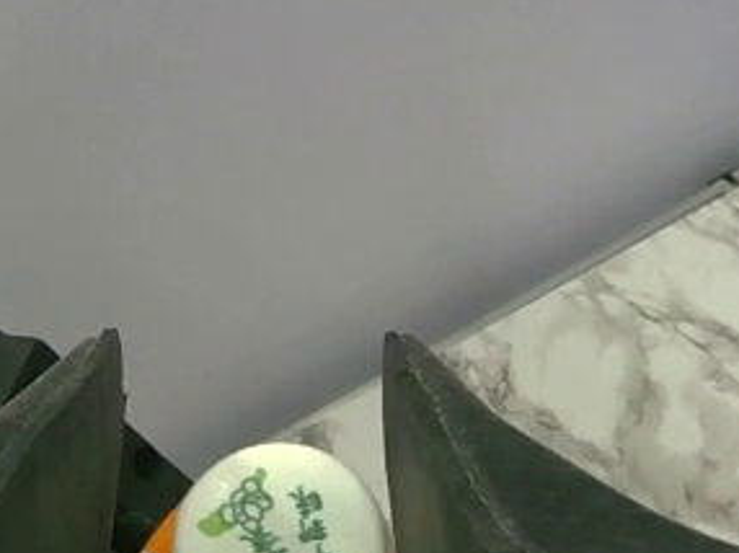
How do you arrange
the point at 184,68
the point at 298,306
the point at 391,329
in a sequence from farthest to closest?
1. the point at 391,329
2. the point at 298,306
3. the point at 184,68

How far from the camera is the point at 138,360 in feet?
2.400

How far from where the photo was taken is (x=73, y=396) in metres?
0.114

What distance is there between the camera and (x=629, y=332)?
2.597 feet

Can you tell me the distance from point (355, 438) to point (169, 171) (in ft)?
0.845

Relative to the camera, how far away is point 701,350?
0.766 meters

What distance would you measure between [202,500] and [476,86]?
2.091 feet

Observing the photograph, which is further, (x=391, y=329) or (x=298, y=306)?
(x=391, y=329)

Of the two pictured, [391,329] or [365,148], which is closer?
[365,148]

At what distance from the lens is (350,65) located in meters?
0.678

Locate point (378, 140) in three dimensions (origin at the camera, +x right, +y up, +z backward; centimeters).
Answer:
(0.6, 9.7, -72.5)

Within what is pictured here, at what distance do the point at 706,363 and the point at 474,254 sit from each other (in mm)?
195

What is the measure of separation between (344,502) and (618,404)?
2.117 feet

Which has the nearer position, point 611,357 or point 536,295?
point 611,357

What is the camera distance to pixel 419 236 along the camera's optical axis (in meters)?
0.796

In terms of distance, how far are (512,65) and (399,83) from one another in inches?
3.73

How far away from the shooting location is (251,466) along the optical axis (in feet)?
0.443

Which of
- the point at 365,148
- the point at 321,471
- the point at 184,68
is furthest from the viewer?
the point at 365,148

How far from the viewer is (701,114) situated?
2.862 feet

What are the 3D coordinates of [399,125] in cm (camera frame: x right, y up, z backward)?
(2.0, 10.9, -72.7)

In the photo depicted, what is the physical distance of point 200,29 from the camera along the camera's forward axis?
611 mm

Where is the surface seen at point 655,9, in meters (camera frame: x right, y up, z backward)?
(0.217, 0.205, -0.782)

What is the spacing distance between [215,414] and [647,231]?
392mm
